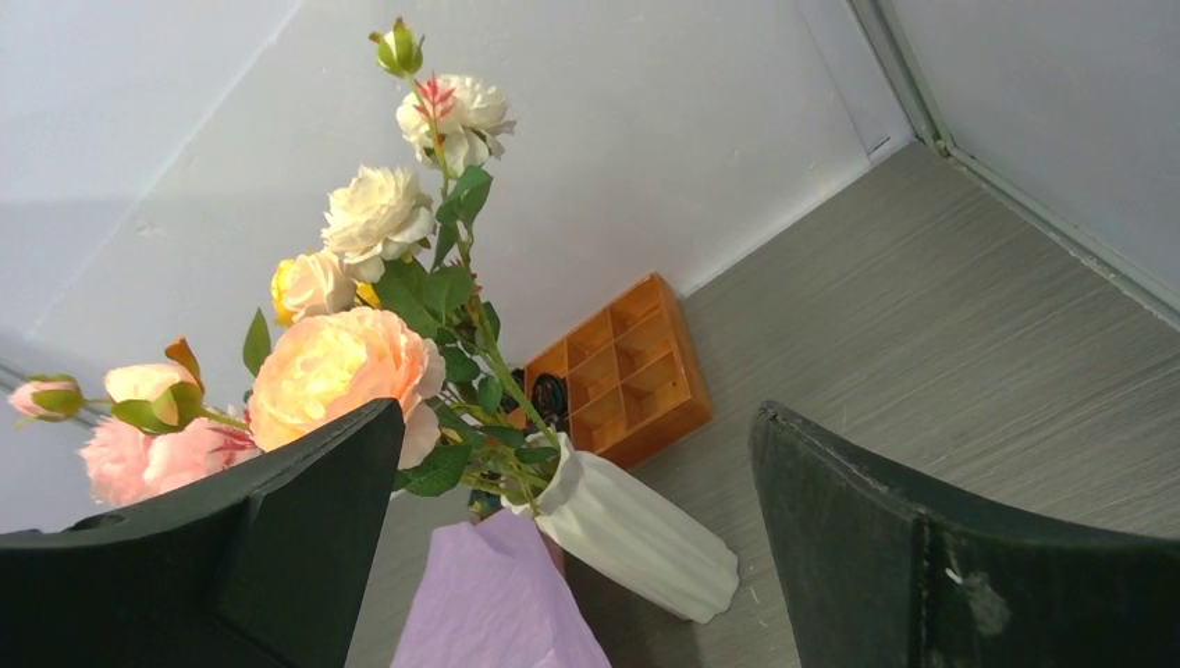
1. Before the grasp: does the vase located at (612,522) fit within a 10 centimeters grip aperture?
yep
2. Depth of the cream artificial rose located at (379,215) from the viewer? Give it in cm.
about 34 centimeters
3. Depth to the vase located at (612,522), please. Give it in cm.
about 45 centimeters
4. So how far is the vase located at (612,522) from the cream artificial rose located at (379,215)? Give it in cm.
about 27 centimeters
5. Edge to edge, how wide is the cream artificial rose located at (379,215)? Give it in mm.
about 62 millimeters
